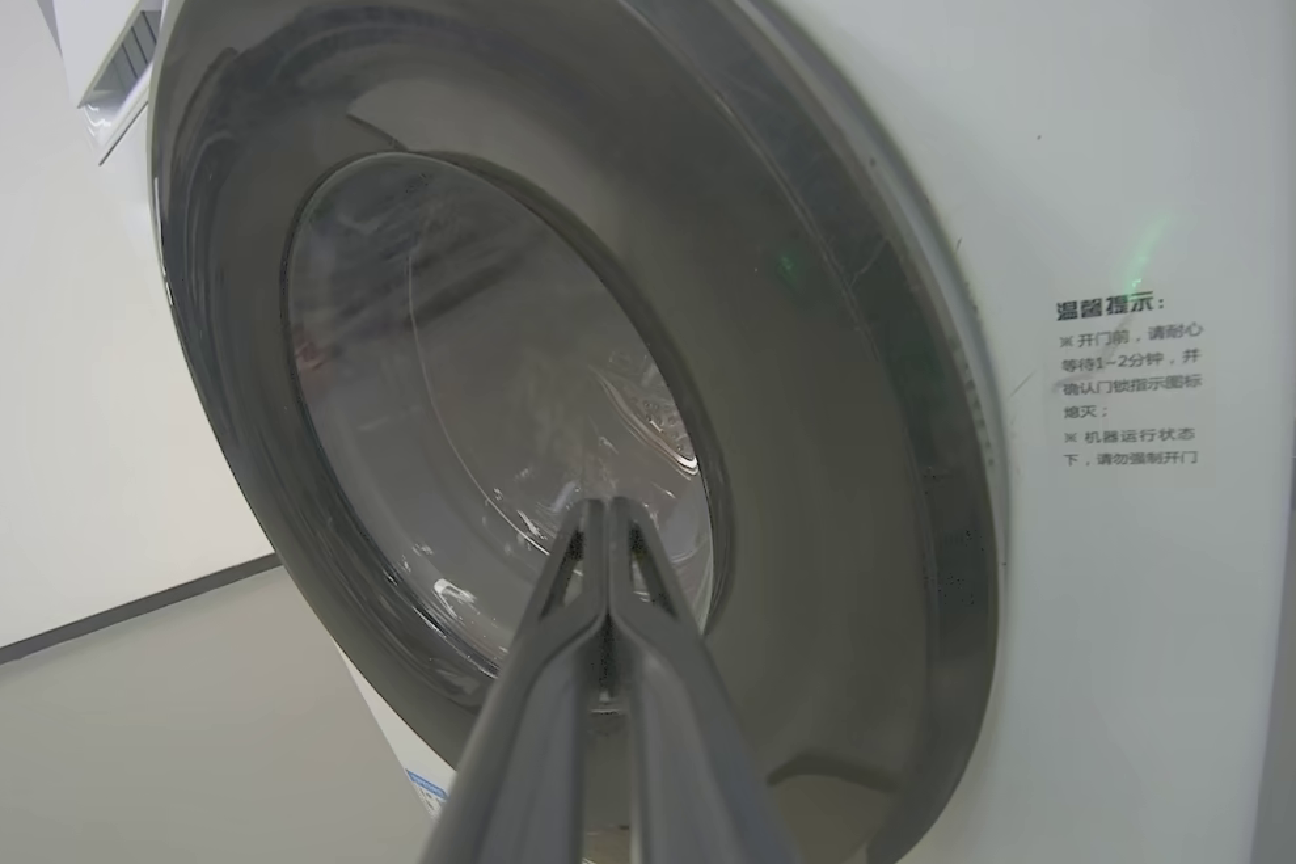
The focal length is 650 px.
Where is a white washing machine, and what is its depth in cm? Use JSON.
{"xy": [776, 235], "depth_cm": 14.7}
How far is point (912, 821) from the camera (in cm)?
19.4
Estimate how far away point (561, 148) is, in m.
0.180
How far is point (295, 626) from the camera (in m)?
1.251
